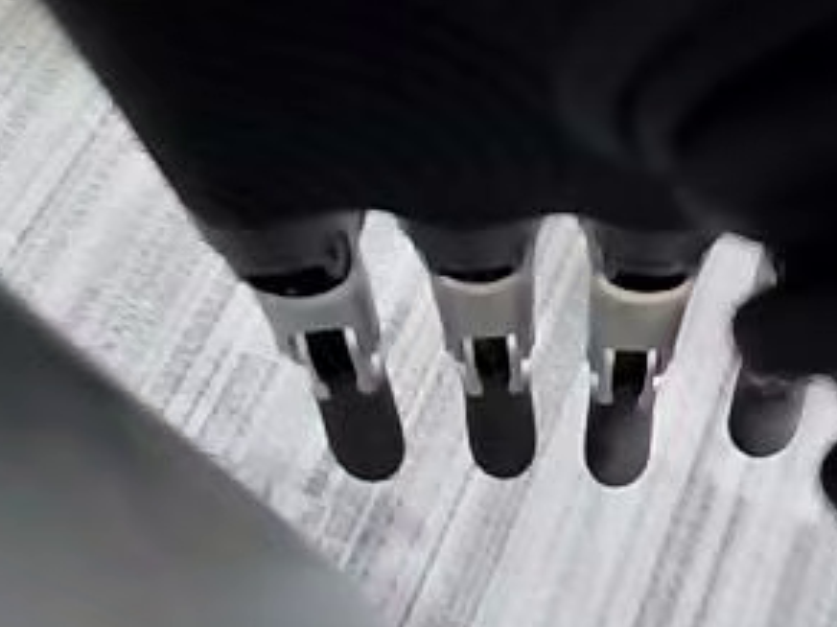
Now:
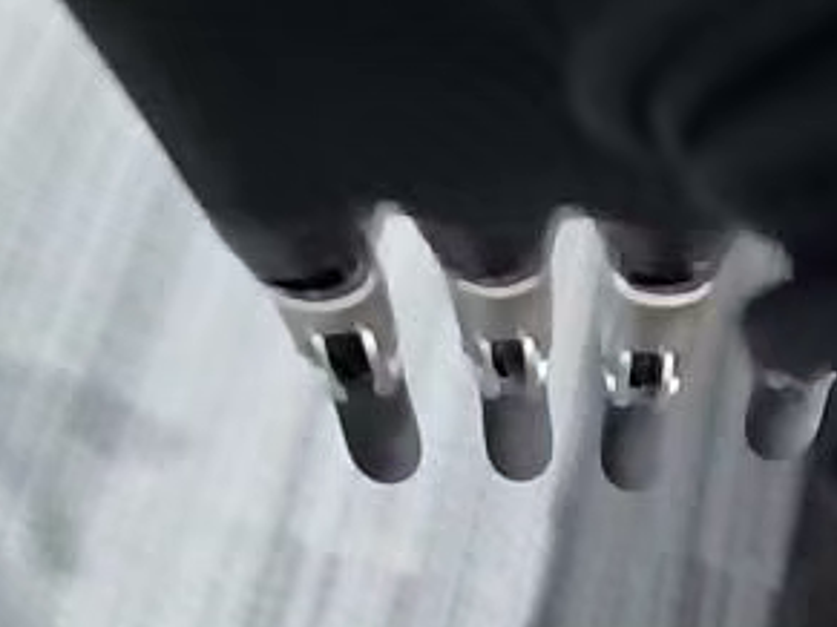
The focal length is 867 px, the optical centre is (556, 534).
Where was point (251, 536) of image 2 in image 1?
[669, 474]
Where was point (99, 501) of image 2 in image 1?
[551, 432]
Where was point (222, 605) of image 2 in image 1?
[642, 530]
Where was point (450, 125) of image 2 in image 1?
on the gripper
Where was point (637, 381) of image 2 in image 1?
on the gripper
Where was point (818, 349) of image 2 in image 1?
on the gripper
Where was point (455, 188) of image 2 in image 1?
on the gripper
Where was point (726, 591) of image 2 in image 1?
out of view
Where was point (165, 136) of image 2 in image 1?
on the gripper
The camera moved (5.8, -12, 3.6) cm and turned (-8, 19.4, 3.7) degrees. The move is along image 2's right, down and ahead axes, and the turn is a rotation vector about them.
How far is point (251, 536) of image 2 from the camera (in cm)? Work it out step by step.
Match in image 1: (669, 474)
Lens distortion: small
Without the rotation = (669, 474) rotated by (8, -19.4, -3.7) degrees = (363, 350)
Disparity in y = 350 - 536 = -186 px
Pixels from centre = 350 - 534 = -184 px
Depth = (focal length * move down - pixels from centre * move ahead) / disparity = (867 * (-12) - (-184) * 3.6) / (-186) = (-10404 - (-662.4)) / (-186) = -9741.6 / (-186) = 52.4 cm
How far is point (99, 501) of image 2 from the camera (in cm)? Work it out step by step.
Match in image 1: (551, 432)
Lens distortion: small
Without the rotation = (551, 432) rotated by (8, -19.4, -3.7) degrees = (229, 305)
Disparity in y = 305 - 501 = -196 px
Pixels from centre = 305 - 534 = -229 px
Depth = (focal length * move down - pixels from centre * move ahead) / disparity = (867 * (-12) - (-229) * 3.6) / (-196) = (-10404 - (-824.4)) / (-196) = -9579.6 / (-196) = 48.9 cm
